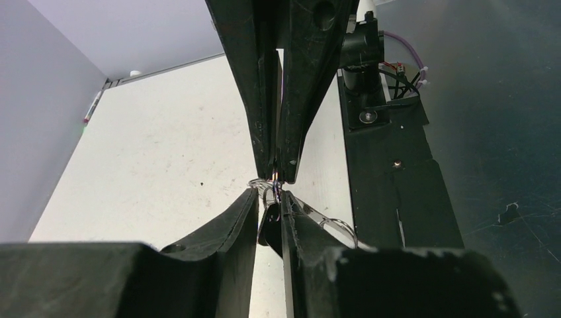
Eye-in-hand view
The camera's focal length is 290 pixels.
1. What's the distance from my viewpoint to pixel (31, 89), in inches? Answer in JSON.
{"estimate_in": 28.1}
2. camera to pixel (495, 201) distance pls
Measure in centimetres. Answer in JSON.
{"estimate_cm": 37.4}
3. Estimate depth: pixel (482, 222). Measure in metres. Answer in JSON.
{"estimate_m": 0.366}
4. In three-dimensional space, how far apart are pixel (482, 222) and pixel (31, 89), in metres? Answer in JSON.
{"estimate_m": 0.990}
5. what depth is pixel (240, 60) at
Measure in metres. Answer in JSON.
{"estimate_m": 0.115}
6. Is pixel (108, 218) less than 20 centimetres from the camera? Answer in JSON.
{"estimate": false}
